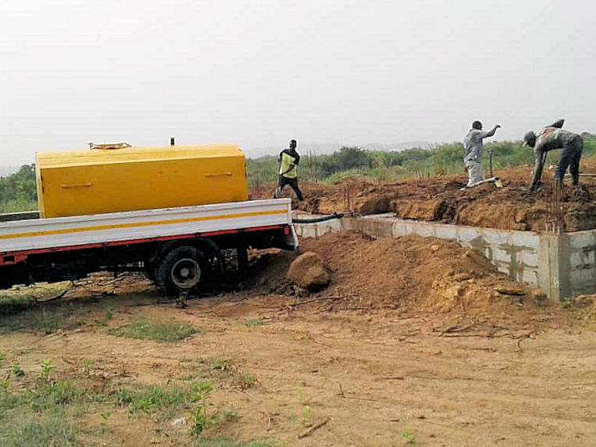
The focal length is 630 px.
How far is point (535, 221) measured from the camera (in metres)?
8.88

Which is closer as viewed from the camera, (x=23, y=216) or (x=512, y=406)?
(x=512, y=406)

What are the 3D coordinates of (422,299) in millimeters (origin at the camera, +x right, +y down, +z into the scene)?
(1680, 1020, 8520)

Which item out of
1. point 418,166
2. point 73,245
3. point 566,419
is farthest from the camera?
point 418,166

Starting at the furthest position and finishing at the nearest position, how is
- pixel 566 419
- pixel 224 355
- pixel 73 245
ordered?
pixel 73 245 > pixel 224 355 > pixel 566 419

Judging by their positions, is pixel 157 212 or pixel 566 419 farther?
pixel 157 212

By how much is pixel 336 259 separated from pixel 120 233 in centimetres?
342

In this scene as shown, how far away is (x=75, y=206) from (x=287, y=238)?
10.9 ft

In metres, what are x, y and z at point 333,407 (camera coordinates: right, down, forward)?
(0.29, 1.51, 5.20)

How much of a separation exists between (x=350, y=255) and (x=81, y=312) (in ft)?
13.8

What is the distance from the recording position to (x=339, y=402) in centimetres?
532

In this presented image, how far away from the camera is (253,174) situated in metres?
31.5

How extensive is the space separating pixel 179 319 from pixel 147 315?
0.62 meters

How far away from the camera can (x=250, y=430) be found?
479 centimetres

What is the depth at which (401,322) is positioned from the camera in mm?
7903

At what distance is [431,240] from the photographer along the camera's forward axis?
955 cm

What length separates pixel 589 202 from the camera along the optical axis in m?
9.30

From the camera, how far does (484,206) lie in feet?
32.3

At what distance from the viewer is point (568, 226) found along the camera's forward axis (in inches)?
335

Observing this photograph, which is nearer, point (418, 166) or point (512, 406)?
point (512, 406)

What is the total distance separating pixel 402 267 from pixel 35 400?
543cm

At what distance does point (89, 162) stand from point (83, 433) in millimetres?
5777

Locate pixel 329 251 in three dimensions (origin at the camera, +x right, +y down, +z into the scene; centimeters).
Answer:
(54, 48, 1080)
